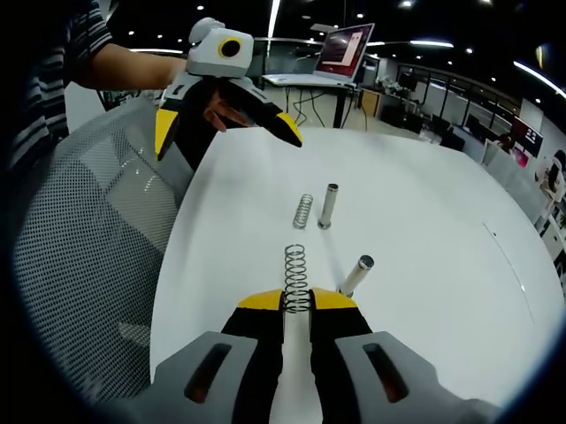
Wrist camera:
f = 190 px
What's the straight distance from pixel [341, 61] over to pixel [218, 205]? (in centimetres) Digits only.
63.8
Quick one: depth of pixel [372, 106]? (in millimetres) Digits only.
3819
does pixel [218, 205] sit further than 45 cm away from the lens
No.
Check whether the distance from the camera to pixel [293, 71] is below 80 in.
No.
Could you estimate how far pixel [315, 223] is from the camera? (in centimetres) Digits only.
23.2
